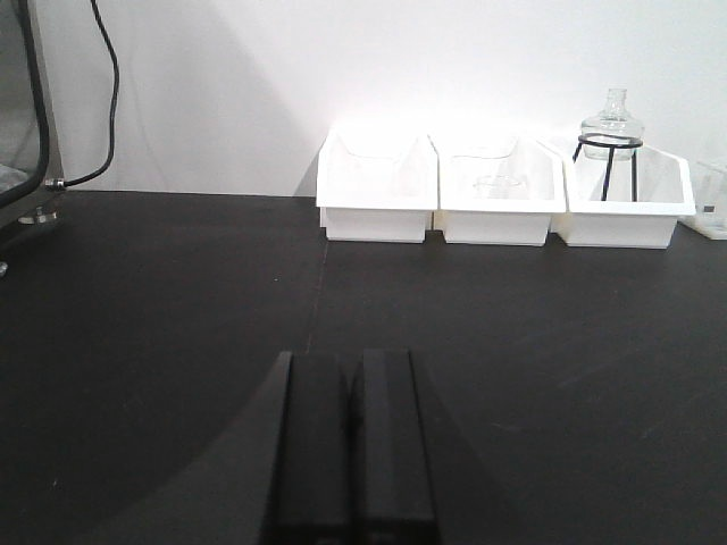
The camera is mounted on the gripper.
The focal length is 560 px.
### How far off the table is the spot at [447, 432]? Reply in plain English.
It's 20.5 cm up.

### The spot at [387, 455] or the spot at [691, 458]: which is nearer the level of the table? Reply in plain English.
The spot at [691, 458] is lower.

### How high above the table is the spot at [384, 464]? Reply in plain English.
Its height is 20.6 cm.

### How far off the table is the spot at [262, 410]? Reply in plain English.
Its height is 20.4 cm.

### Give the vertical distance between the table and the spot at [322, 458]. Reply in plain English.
Its height is 20.4 cm.

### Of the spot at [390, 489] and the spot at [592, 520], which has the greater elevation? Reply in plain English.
The spot at [390, 489] is higher.

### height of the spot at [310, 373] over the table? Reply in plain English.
Its height is 20.4 cm.

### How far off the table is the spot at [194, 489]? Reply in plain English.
Its height is 20.8 cm.

